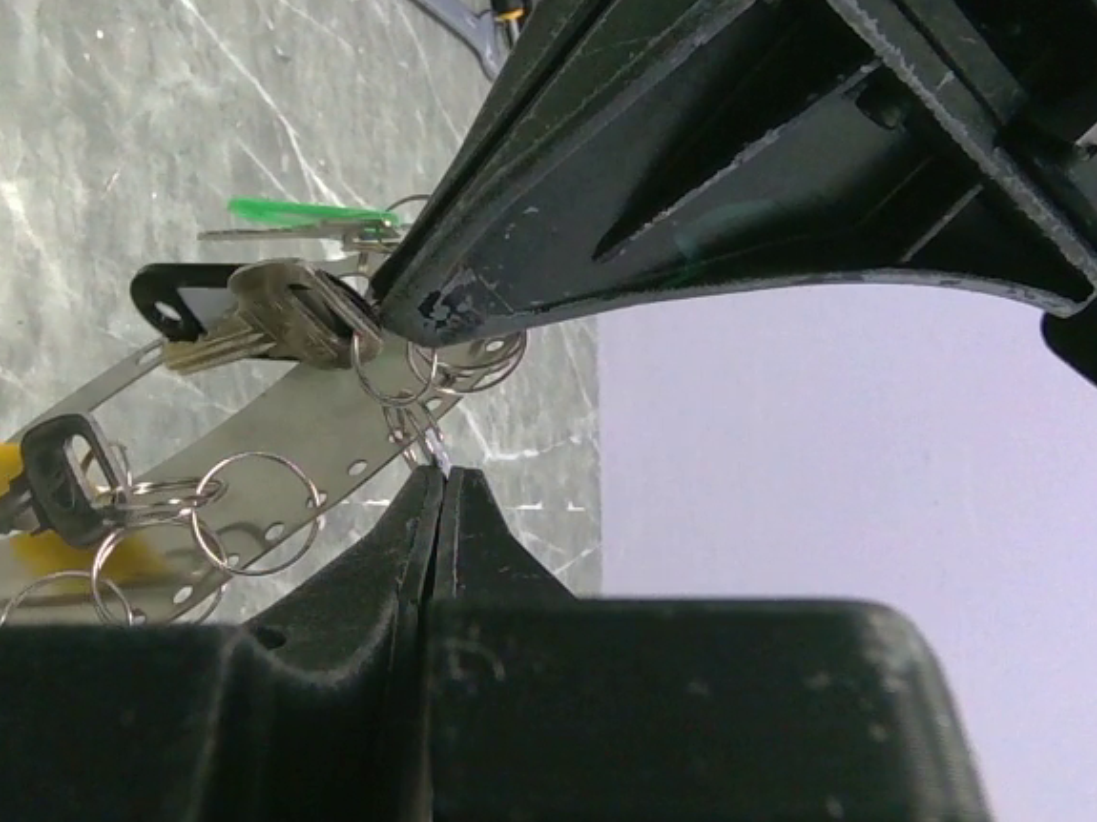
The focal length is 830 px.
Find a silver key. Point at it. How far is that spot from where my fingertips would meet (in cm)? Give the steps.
Where the fingertips would meet: at (450, 485), depth ~ 14.9 cm
Silver key: at (296, 319), depth ~ 15.5 cm
Ahead = object depth - fingertip depth = 15.5 - 14.9 = 0.6 cm
Right of the fingertips ~ -2.9 cm
Down from the fingertips ~ -3.0 cm
Total distance = sqrt(ahead**2 + right**2 + down**2) = sqrt(0.6**2 + (-2.9)**2 + (-3.0)**2) = 4.2 cm
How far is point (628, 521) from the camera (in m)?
0.77
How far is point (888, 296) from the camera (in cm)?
70.6
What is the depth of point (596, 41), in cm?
11.2
